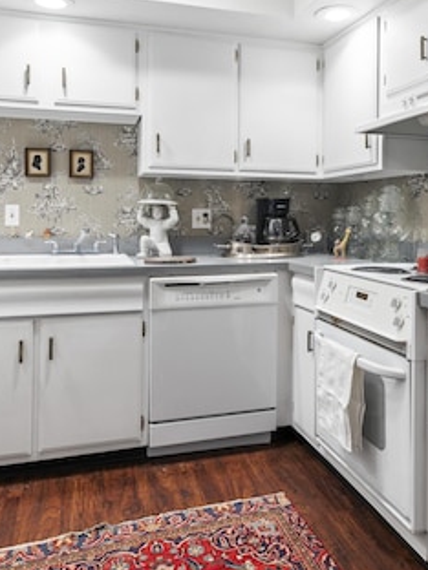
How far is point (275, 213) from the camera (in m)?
2.996
